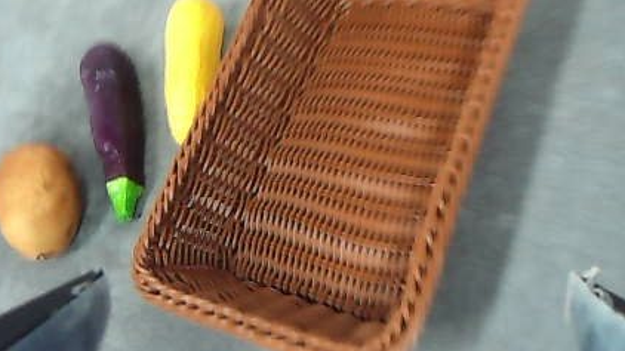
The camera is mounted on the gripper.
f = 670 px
<question>How far to go forward till I'm level with the brown wicker basket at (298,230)? Round it.</question>
<answer>Counting only the direction the gripper points, the brown wicker basket is ahead of the jaw tips by 28 cm.</answer>
<question>Right or left: which way to slide the gripper toward the potato?</question>
<answer>To bring the tool in line with the potato, nudge it left.</answer>
<question>I'm aiming for the brown wicker basket: left or right from here?</question>
<answer>In the photo, the brown wicker basket is found to the left of the gripper.</answer>
